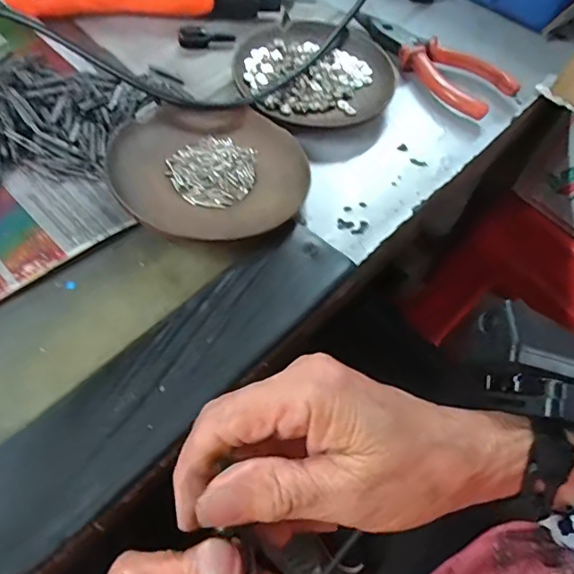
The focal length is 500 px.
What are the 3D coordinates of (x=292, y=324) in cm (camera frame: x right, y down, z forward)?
(0.3, 2.0, 25.9)

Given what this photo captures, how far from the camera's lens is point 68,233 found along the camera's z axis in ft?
0.905

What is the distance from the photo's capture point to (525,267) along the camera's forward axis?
1.762 ft

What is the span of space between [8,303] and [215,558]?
0.166m

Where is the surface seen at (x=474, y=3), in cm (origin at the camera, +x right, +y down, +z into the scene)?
(16.6, -25.2, 44.3)

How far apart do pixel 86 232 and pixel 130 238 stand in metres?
0.024

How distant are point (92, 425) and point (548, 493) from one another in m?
0.196

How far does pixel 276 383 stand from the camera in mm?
184

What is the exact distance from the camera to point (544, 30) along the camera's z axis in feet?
1.390

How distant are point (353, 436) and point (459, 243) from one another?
629 millimetres

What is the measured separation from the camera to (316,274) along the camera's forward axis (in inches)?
10.57

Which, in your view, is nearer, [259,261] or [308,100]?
[259,261]

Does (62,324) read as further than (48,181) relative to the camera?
No

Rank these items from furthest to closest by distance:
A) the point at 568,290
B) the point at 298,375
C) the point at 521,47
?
the point at 568,290, the point at 521,47, the point at 298,375

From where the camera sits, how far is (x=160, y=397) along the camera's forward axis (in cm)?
22.8

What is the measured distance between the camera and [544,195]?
0.490 m

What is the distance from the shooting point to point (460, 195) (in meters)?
0.838

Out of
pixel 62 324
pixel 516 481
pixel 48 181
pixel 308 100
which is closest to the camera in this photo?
pixel 516 481

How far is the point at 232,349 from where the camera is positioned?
0.808 feet

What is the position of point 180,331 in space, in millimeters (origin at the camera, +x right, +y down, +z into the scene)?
(-52, 22, 245)

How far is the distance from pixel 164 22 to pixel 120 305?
0.825 ft

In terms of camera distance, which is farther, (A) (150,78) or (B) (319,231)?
(A) (150,78)

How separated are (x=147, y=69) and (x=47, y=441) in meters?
0.271
